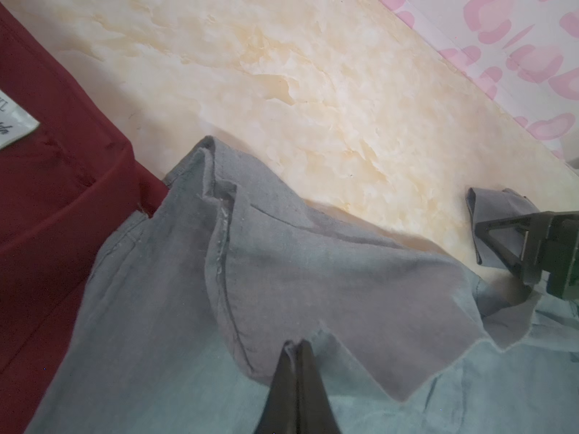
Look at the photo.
Input: camera to point column 408, row 42 distance pls
Output: 0.334 m.
Input: Please report the distance between the lens and point column 492, row 207.
Output: 0.295 m.
Input: If I drew a straight line from point column 153, row 181 to point column 451, row 273, how long would it be?
Output: 0.262 m.
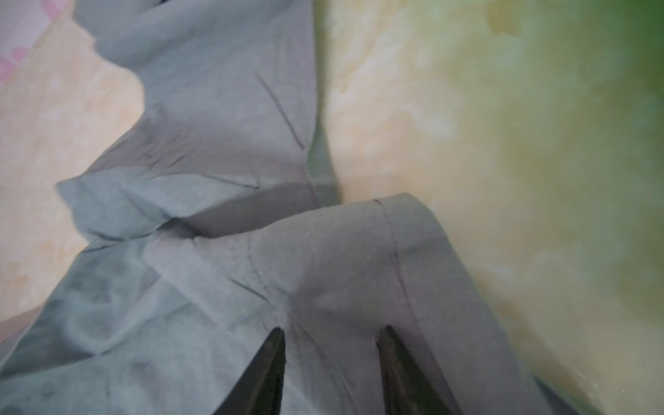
Input: camera to point column 330, row 122 distance pls
Output: 0.131 m.
Input: Please report the distance between the lens and point column 496, row 149.
Output: 0.104 m.
Input: If I drew a straight line from point column 476, row 90 to point column 453, row 60, how long would it be?
Output: 0.018 m.
